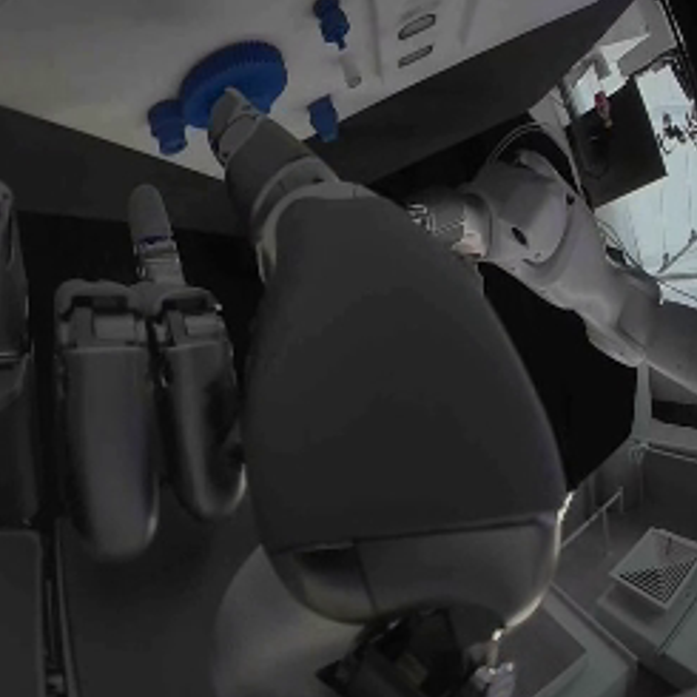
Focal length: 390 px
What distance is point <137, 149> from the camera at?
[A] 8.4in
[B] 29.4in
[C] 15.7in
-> [A]
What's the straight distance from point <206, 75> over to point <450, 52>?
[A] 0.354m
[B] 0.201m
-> [B]
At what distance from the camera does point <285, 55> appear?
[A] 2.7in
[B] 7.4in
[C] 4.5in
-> [B]
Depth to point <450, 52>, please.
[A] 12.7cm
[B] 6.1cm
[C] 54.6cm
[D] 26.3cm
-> [D]
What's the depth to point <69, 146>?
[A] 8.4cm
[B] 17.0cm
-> [B]
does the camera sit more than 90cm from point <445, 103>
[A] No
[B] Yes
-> [A]
